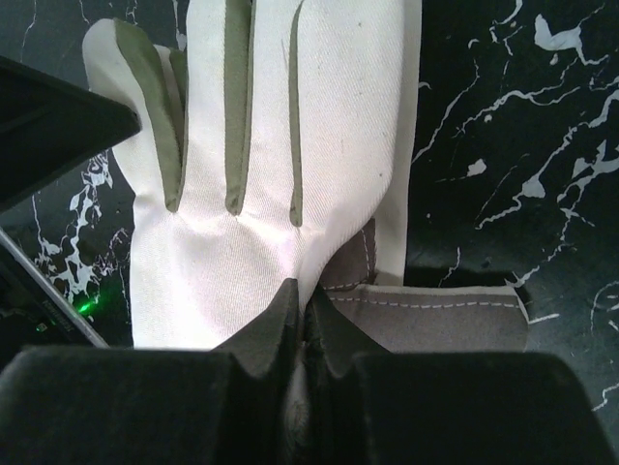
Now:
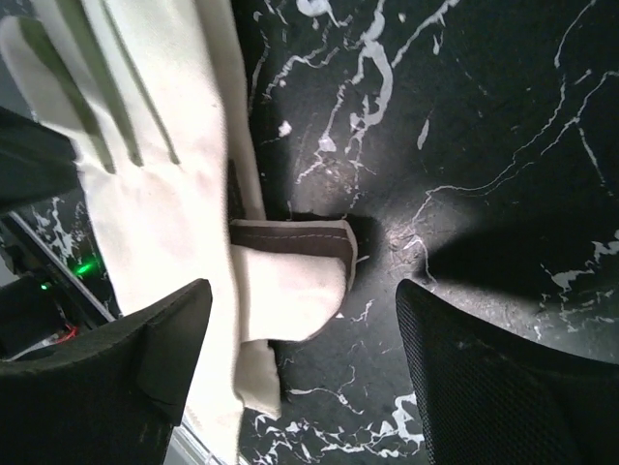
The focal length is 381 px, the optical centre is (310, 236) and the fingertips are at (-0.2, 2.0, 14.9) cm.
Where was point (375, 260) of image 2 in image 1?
[566, 321]
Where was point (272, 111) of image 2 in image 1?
[463, 147]
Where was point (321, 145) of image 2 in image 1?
[525, 189]
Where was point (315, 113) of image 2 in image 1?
[526, 154]
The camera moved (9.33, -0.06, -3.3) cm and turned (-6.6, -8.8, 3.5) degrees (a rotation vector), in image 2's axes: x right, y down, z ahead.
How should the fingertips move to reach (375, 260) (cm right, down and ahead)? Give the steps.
Same point in image 1: (566, 321)
Lens distortion: small
With the camera's turn undone = (566, 321) rotated by (6.6, 8.8, -3.5) degrees = (660, 264)
Shift in x = 660 - 375 = 285 px
Pixels from centre = 660 - 310 = 350 px
Depth = (focal length × move right - pixels from centre × move ahead) / shift = (381 × 9.33 - 350 × (-3.3)) / 285 = (3554.73 - (-1155)) / 285 = 4709.73 / 285 = 16.5 cm
Right of the camera = (x - centre x) × depth / focal length = (375 - 310) × 16.5 / 381 = 2.8 cm
Down from the camera = (y - centre y) × depth / focal length = (260 - 236) × 16.5 / 381 = 1.0 cm
From the fingertips = (right, down, depth) - fingertips = (2.8, 1.0, 16.5) - (-0.2, 2.0, 14.9) = (3.0, -1.0, 1.6) cm
Between the fingers? no
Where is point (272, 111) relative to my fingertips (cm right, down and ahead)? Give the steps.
Same point in image 1: (463, 147)
Lens distortion: small
With the camera's turn undone = (463, 147) rotated by (6.6, 8.8, -3.5) degrees = (536, 78)
Shift in x = 536 - 272 = 264 px
Pixels from centre = 536 - 310 = 226 px
Depth = (focal length × move right - pixels from centre × move ahead) / shift = (381 × 9.33 - 226 × (-3.3)) / 264 = (3554.73 - (-745.8)) / 264 = 4300.53 / 264 = 16.3 cm
Right of the camera = (x - centre x) × depth / focal length = (272 - 310) × 16.3 / 381 = -1.6 cm
Down from the camera = (y - centre y) × depth / focal length = (111 - 236) × 16.3 / 381 = -5.3 cm
From the fingertips = (right, down, depth) - fingertips = (-1.6, -5.3, 16.3) - (-0.2, 2.0, 14.9) = (-1.4, -7.3, 1.4) cm
Between the fingers? no
